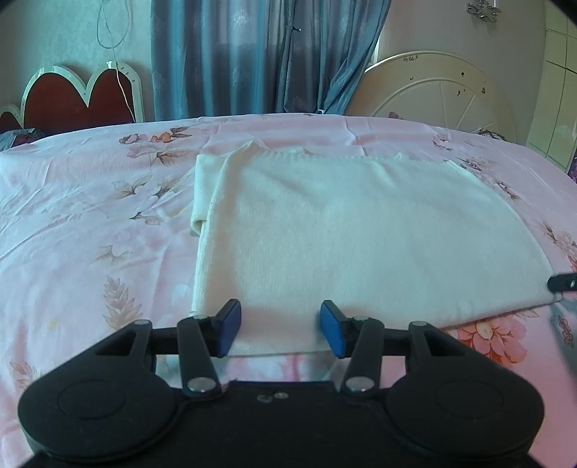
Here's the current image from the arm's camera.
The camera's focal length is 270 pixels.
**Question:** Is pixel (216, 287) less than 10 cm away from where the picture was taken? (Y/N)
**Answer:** N.

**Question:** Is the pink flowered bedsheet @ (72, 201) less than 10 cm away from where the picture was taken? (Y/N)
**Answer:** N.

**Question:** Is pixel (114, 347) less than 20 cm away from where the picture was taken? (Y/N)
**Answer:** Y.

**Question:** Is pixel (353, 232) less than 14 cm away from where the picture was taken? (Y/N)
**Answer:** N.

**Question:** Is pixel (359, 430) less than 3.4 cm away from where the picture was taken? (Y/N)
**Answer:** N.

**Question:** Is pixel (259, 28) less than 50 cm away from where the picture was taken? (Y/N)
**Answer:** N.

